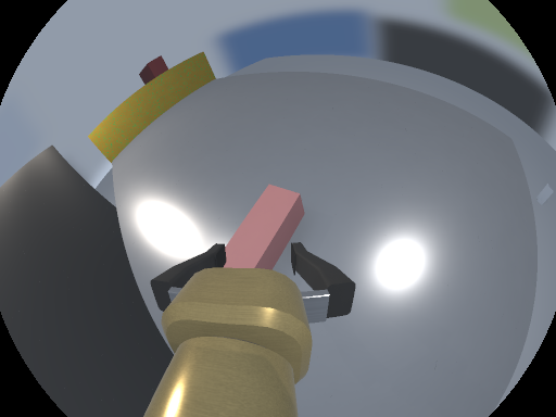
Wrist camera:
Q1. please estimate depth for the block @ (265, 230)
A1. 9.4 in

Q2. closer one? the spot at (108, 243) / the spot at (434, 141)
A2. the spot at (434, 141)

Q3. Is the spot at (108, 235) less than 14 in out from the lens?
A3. no

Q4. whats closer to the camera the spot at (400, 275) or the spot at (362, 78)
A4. the spot at (400, 275)

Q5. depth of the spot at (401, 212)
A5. 10.1 in

